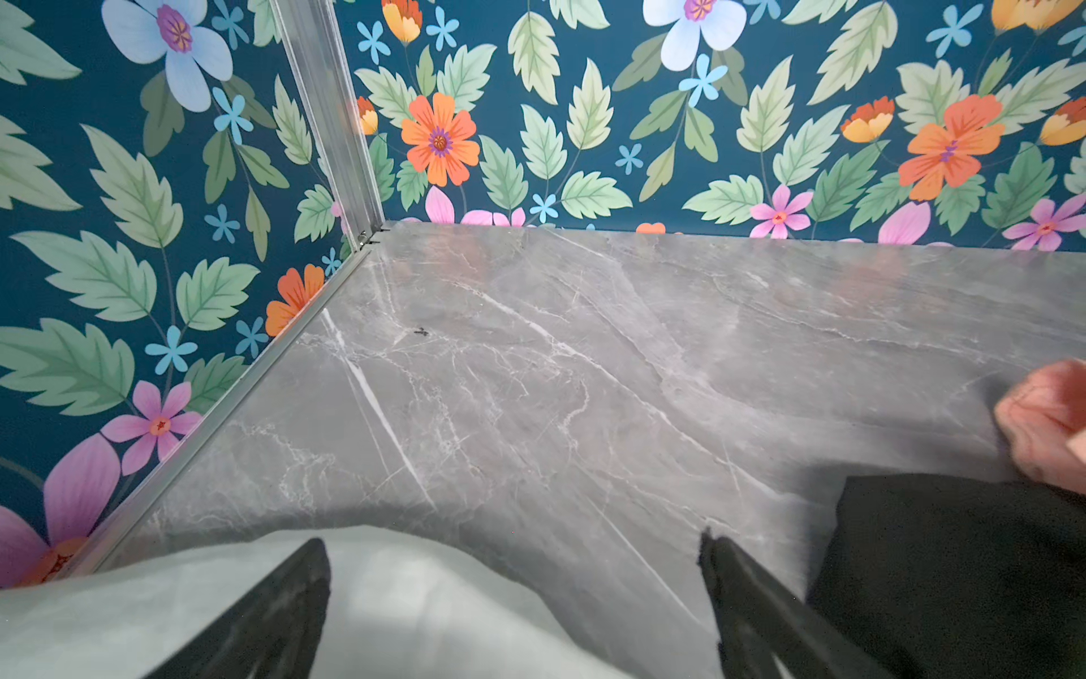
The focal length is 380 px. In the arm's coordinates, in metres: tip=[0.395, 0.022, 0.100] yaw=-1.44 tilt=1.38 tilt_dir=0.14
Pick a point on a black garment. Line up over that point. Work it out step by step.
Black garment: at (952, 581)
Spot straight below the gripper: (524, 673)
Error right in the picture ~ 0.155 m
Error up in the picture ~ 0.015 m
Picture right, in the arm's axes = (cos(yaw), sin(yaw)) = (cos(-1.44), sin(-1.44)) = (0.130, -0.991)
Picture up, in the arm's axes = (-sin(yaw), cos(yaw)) = (0.991, 0.130)
Move = error right * picture right + error up * picture up = 0.155 * (0.130, -0.991) + 0.015 * (0.991, 0.130) = (0.035, -0.152) m
Goal = tip + move = (0.395, 0.022) + (0.035, -0.152) = (0.430, -0.130) m
Distance to move = sqrt(0.035**2 + (-0.152)**2) = 0.156 m
Lined up before the move (within 0.02 m)? 0.156 >= 0.02, so no
